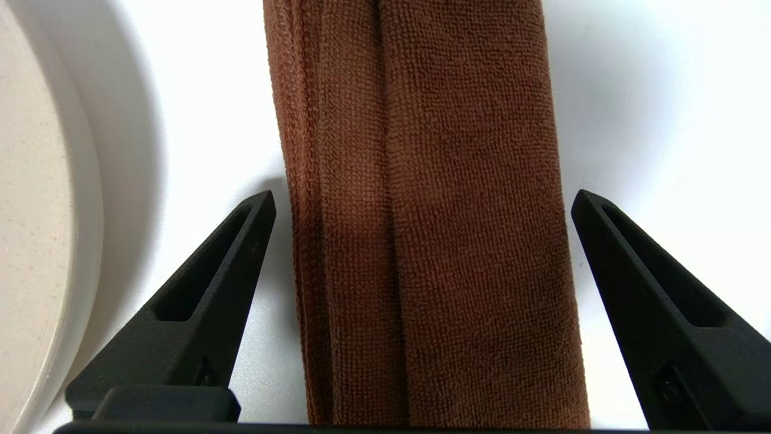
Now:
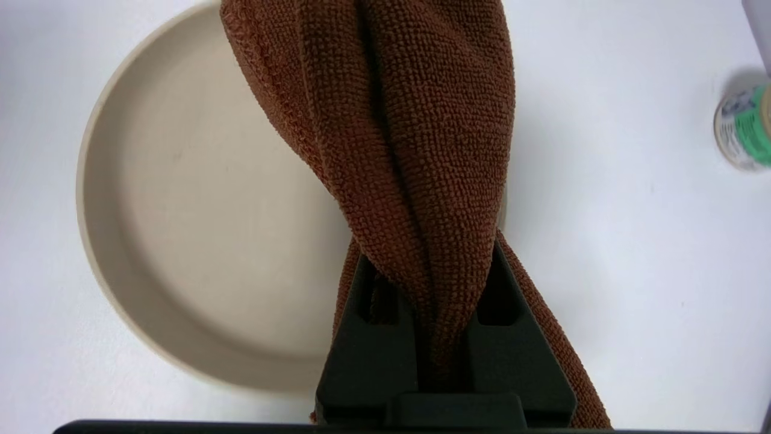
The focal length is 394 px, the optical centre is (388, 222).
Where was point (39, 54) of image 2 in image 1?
out of view
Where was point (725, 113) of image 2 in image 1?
out of view
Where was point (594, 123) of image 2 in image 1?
out of view
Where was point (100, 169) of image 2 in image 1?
out of view
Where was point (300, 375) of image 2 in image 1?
out of view
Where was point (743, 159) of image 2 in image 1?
out of view
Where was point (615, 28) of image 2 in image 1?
out of view
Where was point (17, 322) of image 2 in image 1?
out of view
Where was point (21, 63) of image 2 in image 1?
out of view
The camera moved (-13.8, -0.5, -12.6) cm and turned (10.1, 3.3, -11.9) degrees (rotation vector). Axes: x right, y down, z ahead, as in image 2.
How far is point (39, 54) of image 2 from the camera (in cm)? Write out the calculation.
Same point in image 1: out of view, so can't triangulate
Estimated depth ≈ 21.8 cm
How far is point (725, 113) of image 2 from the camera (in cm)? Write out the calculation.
Same point in image 1: out of view, so can't triangulate
Estimated depth ≈ 32.1 cm
